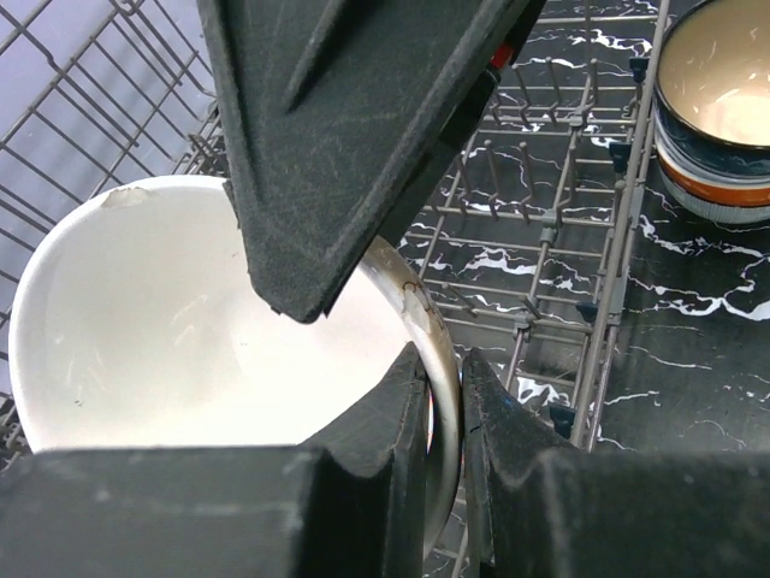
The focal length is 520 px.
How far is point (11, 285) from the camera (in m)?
0.438
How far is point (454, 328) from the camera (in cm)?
41.3
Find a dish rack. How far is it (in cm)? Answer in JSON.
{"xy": [517, 241], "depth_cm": 43.9}
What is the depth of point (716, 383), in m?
0.343
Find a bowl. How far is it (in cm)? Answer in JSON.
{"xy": [160, 361], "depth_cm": 14.3}
